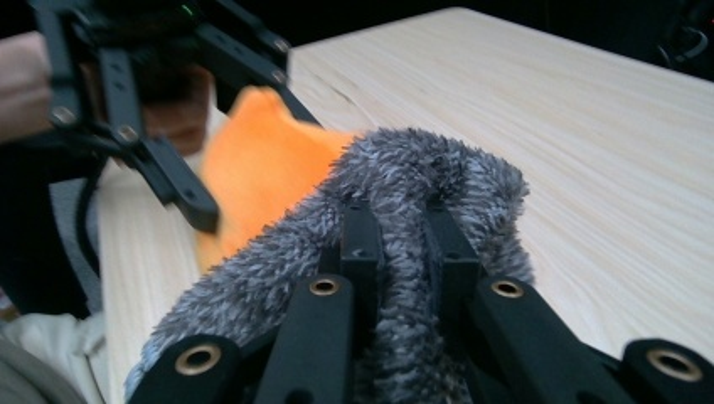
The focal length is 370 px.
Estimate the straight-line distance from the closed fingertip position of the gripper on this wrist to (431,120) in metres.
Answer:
0.286

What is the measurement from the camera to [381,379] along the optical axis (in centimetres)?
7.0

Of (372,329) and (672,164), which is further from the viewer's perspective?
(672,164)

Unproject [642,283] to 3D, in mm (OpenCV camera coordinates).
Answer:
(173, 50, 220)

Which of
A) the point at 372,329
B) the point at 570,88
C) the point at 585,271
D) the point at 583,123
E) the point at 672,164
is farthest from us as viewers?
the point at 570,88

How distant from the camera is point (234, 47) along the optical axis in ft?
0.578

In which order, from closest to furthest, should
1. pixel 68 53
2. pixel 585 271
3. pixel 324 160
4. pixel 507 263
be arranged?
pixel 507 263 < pixel 324 160 < pixel 68 53 < pixel 585 271

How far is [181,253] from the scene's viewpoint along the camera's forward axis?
26.1 cm

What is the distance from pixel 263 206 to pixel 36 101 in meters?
0.232

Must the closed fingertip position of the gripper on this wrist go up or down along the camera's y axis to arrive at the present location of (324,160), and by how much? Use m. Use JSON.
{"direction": "up", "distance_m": 0.020}

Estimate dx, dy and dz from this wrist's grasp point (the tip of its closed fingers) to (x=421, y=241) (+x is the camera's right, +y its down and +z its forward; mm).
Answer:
(6, 3, -26)

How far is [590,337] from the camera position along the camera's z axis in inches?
7.78

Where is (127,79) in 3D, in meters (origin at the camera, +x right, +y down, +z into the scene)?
(-0.095, -0.051, 0.150)

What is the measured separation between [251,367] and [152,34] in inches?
6.55

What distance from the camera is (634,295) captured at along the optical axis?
214mm

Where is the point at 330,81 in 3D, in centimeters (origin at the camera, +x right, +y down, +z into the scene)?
(-3.2, -15.1, 45.8)

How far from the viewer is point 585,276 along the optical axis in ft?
0.740

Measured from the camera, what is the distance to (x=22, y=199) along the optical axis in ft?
1.125

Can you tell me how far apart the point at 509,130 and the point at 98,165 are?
37.7 cm

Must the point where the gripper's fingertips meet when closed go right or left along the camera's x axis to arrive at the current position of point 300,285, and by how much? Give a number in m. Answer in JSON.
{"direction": "left", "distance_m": 0.019}

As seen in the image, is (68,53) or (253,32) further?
(253,32)

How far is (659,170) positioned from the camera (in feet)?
0.968

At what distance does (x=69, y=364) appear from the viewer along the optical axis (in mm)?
285

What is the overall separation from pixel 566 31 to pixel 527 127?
1394mm

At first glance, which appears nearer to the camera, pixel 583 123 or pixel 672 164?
pixel 672 164

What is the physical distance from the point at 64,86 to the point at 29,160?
9.78 inches

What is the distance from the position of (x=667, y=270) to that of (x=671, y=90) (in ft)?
0.892
